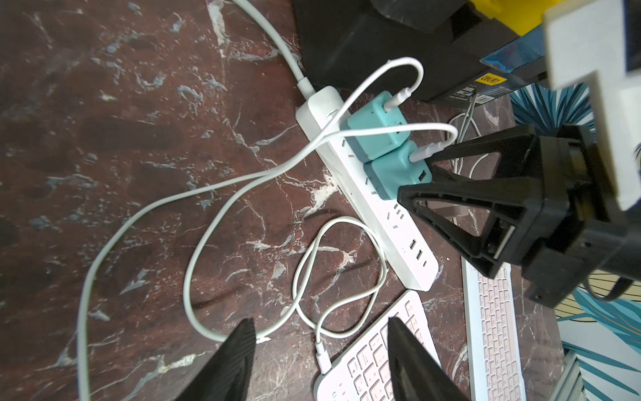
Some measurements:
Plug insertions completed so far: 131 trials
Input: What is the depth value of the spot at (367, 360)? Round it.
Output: 21 cm
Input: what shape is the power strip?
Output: Long, narrow rectangular bar
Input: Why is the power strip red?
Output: It isn't red, it's white.
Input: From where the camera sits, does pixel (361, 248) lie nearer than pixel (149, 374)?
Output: no
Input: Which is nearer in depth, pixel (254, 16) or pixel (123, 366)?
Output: pixel (123, 366)
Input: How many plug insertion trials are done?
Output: 131 trials
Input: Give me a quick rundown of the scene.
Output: A white power strip with two teal charger blocks plugged in sits on a dark reddish-brown marbled surface, with pale cables looping around it. White keyboards lie nearby, and a black box-like object is at the top. Black gripper fingers show at the bottom edge, and another black gripper reaches in from the right.
